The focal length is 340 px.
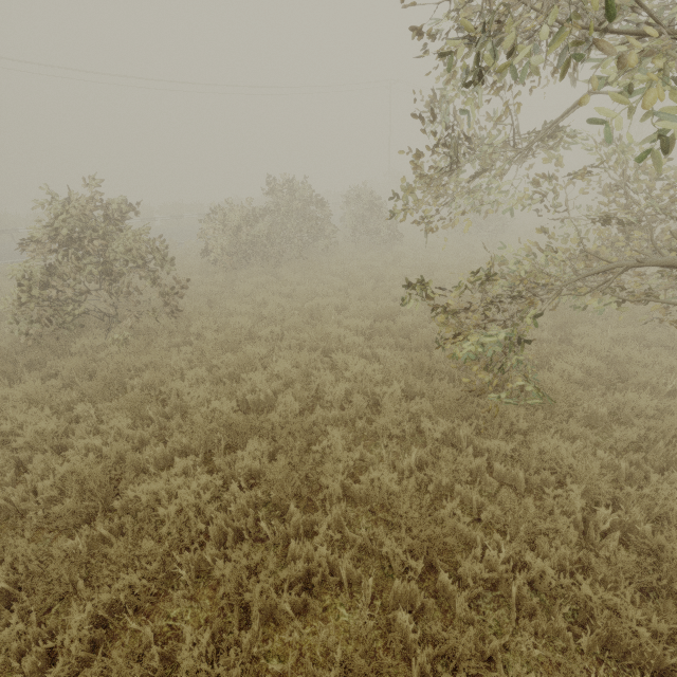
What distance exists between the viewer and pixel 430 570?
11.9 ft

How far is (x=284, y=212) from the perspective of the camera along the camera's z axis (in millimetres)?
13969

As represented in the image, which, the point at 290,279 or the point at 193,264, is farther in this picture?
the point at 193,264

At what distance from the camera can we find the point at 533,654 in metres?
2.87

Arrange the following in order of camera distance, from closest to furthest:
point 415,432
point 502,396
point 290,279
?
point 502,396
point 415,432
point 290,279

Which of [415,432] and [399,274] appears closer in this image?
[415,432]

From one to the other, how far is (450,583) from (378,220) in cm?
1562

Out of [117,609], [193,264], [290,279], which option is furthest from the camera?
[193,264]

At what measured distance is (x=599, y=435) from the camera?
5332 mm

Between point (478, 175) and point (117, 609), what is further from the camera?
point (478, 175)

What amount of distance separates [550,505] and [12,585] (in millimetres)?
5922

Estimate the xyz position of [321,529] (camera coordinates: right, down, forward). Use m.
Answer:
(-0.19, 2.07, 3.67)

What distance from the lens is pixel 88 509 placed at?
420cm

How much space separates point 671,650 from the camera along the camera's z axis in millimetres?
2625

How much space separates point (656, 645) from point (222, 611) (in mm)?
3730

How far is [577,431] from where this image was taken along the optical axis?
16.0 feet

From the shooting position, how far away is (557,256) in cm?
492

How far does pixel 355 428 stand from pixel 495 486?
2.18m

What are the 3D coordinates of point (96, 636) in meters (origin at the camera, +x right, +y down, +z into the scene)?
(-2.19, 2.69, 3.06)

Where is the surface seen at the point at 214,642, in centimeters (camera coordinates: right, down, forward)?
(-115, 280, 312)

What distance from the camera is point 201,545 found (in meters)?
3.95

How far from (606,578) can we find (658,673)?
2.21 ft
